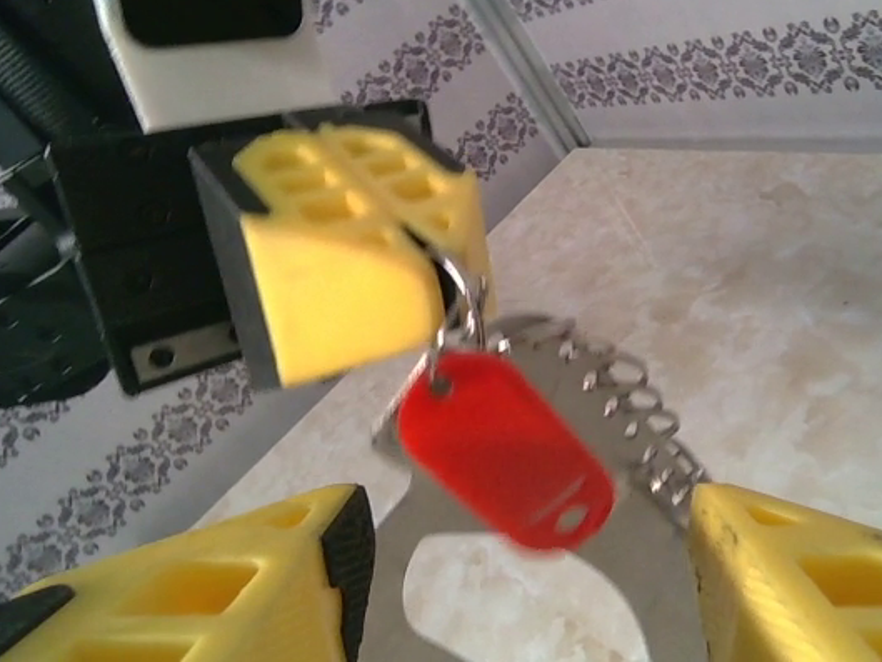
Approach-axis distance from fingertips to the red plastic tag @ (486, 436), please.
22 millimetres
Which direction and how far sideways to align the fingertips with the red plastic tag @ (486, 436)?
7 millimetres left
